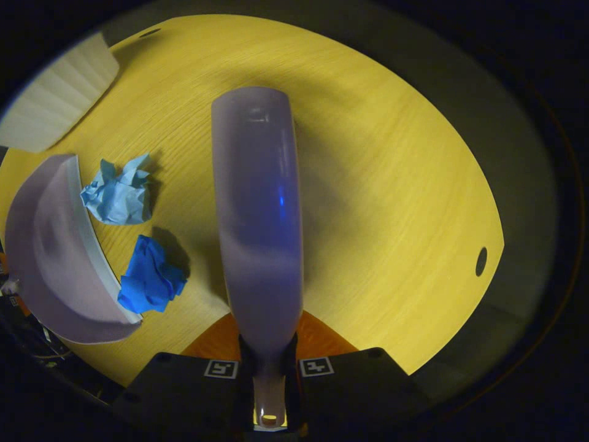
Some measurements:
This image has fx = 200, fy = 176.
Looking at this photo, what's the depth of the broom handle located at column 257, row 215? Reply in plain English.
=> It's 7.5 centimeters away.
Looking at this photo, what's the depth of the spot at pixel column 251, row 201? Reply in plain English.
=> It's 7.4 centimeters away.
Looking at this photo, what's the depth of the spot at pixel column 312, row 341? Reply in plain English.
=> It's 8.1 centimeters away.
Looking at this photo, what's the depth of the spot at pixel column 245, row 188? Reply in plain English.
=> It's 7.3 centimeters away.
